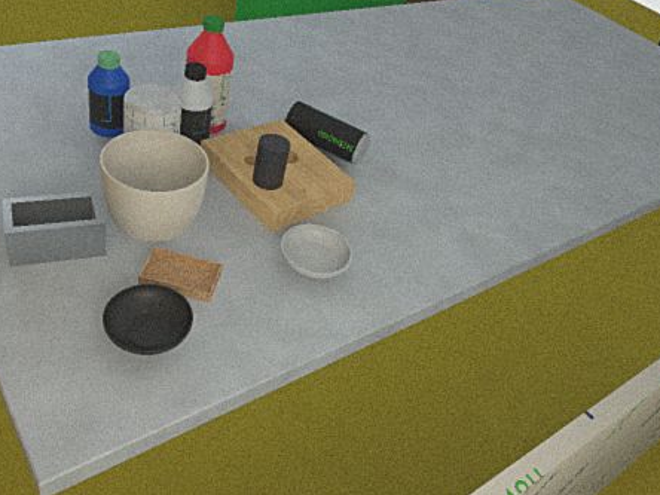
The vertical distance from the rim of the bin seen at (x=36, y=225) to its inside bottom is 4 centimeters.
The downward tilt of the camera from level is 41 deg.
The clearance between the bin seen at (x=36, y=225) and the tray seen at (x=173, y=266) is 5 centimeters.
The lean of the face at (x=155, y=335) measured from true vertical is 89 deg.
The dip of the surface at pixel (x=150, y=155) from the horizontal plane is 84 deg.
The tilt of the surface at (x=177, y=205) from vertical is 3 deg.
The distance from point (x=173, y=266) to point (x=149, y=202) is 8 centimeters.
